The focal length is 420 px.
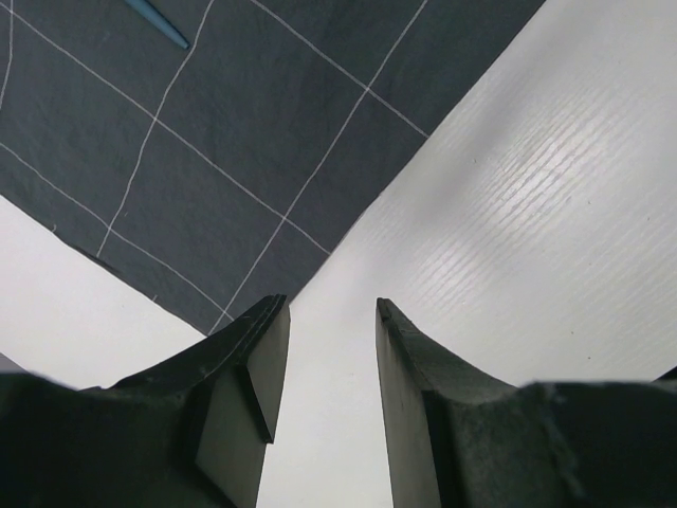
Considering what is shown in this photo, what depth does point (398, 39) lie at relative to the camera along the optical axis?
0.20 meters

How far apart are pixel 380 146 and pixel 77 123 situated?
0.624 feet

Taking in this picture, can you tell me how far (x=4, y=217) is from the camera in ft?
0.99

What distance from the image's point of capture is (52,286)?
1.051 ft

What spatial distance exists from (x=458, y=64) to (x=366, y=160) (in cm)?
6.6

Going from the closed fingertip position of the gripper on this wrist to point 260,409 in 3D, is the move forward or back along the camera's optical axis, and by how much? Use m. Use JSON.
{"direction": "back", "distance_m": 0.048}

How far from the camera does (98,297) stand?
31.3cm

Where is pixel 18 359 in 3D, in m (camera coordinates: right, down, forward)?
(-0.290, 0.091, 0.366)

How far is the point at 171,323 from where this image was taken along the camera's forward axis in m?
0.31

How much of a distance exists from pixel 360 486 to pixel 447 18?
32.9 cm

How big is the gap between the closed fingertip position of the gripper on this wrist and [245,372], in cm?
6.5

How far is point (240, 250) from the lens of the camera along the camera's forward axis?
26.6cm

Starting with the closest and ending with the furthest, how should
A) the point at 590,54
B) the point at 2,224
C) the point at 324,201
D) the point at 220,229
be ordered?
the point at 590,54 → the point at 324,201 → the point at 220,229 → the point at 2,224

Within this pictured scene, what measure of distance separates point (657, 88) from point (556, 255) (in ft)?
0.29

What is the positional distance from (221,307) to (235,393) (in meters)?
0.22

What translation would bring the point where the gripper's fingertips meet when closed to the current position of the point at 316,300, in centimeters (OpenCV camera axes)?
(-1.3, 1.1, 12.1)

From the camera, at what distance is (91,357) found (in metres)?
0.34

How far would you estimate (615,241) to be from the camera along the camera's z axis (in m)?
0.22

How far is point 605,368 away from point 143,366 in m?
0.33

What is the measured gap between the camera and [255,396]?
95mm

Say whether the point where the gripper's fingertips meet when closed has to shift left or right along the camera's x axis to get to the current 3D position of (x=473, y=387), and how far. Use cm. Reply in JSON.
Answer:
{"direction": "right", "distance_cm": 2.6}

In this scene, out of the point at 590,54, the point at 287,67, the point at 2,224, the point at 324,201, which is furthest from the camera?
the point at 2,224

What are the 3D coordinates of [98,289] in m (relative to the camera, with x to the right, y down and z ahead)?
(-0.184, 0.024, 0.310)

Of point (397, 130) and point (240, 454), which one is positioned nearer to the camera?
point (240, 454)

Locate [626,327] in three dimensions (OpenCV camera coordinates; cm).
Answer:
(16.2, 4.0, 23.3)

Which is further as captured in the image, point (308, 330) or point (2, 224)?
point (2, 224)

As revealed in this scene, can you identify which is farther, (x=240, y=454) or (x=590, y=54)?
(x=590, y=54)
